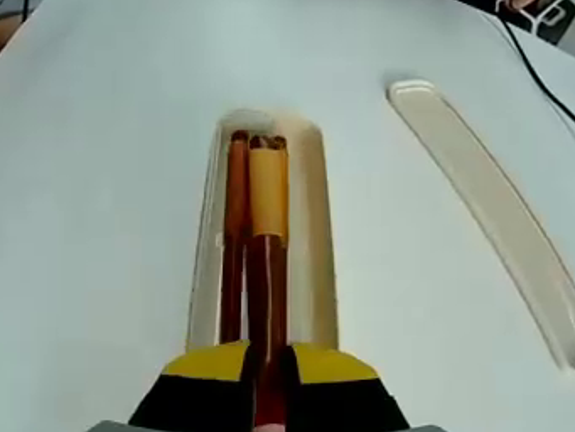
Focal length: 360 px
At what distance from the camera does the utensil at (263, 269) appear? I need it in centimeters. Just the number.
13.5
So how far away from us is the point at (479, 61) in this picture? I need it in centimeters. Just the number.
32.4
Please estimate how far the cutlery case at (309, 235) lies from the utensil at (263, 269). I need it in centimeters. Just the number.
3.7
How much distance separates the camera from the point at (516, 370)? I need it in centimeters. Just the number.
15.0
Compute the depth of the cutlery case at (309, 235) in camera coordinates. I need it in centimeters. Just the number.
16.5
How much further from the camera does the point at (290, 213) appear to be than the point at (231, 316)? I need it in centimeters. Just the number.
3.6
